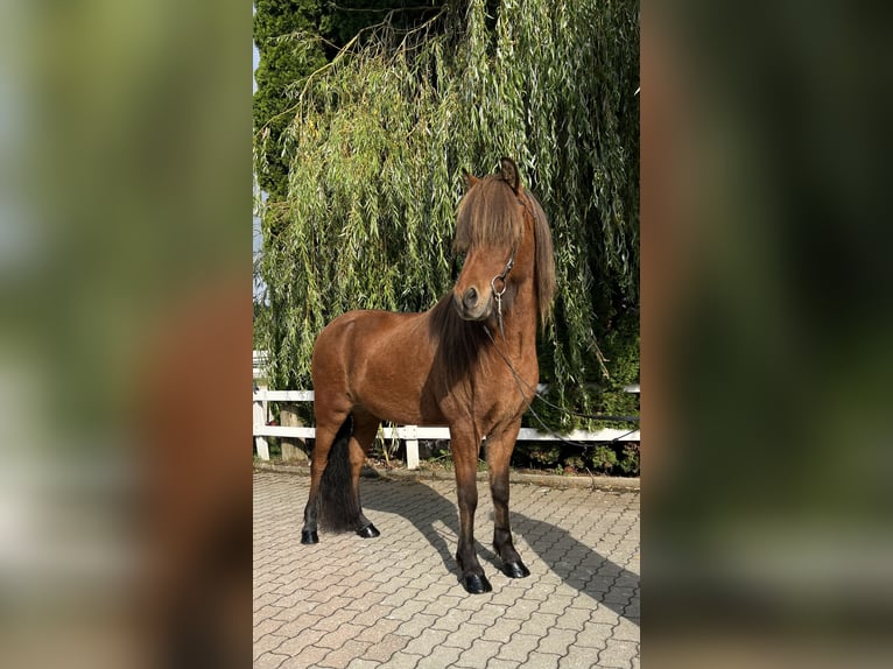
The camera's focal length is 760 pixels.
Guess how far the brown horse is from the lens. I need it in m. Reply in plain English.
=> The camera is separated from the brown horse by 3.51 m.
